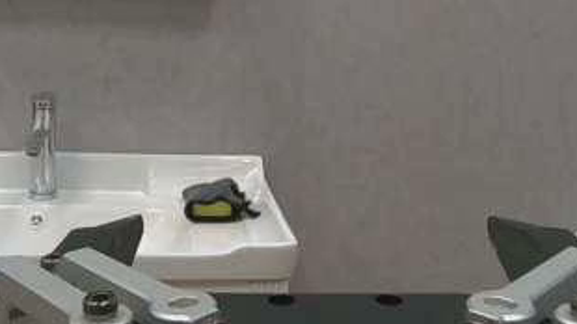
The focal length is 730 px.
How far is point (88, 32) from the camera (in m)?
1.366
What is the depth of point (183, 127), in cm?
140.9
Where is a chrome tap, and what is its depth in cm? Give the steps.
Pixel: (40, 140)
Endpoints: (39, 93), (41, 198)
Size in pixels = sqrt((41 - 39)**2 + (198 - 93)**2) = 105 px
True size ~ 18.8 cm
Depth = focal length * true size / size in pixels = 730 * 18.8 / 105 = 130.7 cm
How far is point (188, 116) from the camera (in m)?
1.409
